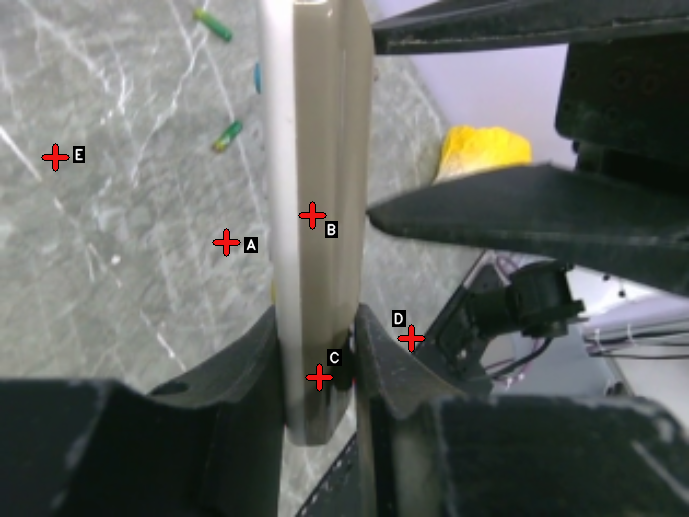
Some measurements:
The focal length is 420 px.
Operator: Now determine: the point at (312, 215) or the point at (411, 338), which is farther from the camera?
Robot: the point at (411, 338)
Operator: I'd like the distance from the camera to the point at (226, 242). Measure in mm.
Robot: 388 millimeters
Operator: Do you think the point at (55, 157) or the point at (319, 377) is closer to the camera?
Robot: the point at (319, 377)
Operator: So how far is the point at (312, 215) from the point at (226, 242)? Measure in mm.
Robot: 319 millimeters
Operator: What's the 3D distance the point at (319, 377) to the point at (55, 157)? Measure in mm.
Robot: 318 millimeters
